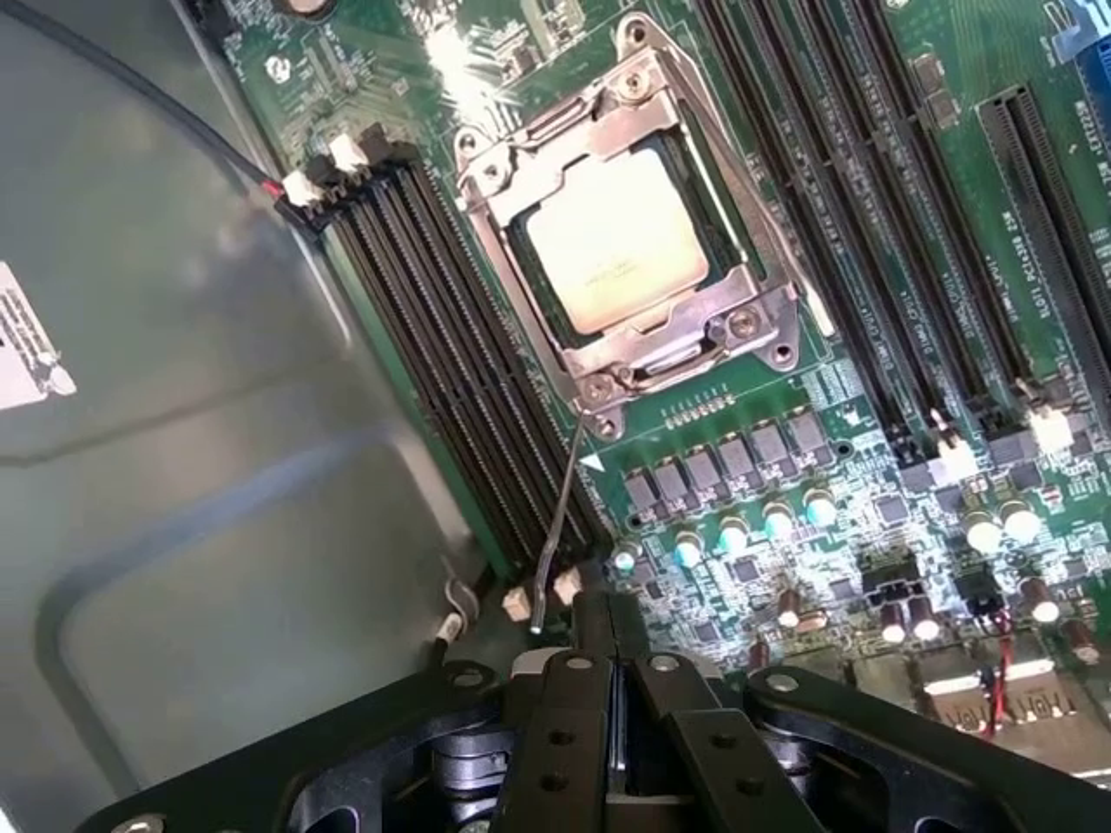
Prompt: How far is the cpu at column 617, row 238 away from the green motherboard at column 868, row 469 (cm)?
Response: 9.7

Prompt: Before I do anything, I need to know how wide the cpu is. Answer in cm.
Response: 4.3

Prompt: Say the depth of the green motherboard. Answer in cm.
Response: 19.4

